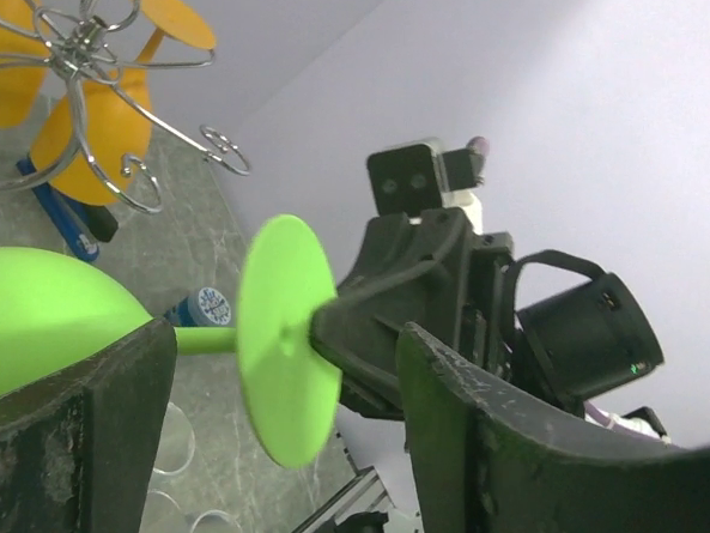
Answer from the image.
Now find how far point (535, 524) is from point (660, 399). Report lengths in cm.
81.8 centimeters
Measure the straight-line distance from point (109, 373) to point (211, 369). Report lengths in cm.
65.3 centimeters
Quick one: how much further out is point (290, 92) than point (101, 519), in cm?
90.2 centimeters
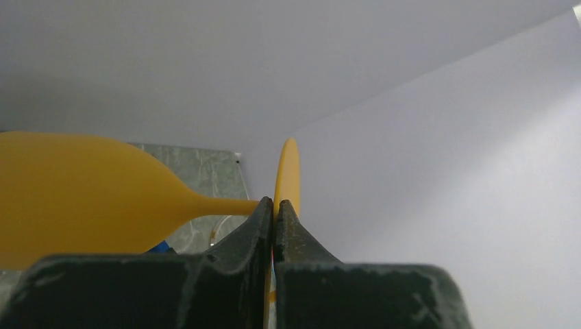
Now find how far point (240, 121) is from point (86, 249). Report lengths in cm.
53.0 centimeters
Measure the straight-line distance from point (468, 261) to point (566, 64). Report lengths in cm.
48.0 centimeters
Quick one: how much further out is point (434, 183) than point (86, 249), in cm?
58.4 centimeters
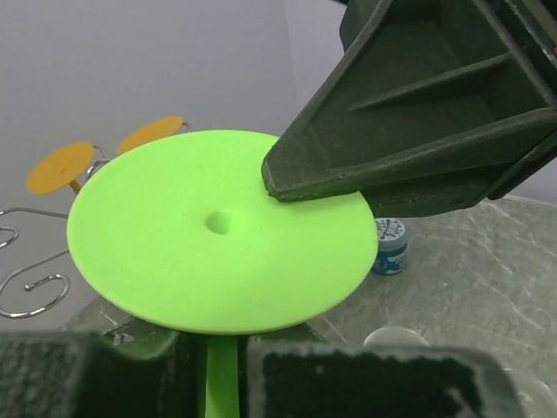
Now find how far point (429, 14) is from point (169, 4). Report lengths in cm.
67.7 centimeters
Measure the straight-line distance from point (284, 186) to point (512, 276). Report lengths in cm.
64.9 centimeters
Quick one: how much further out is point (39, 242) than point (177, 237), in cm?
54.6 centimeters
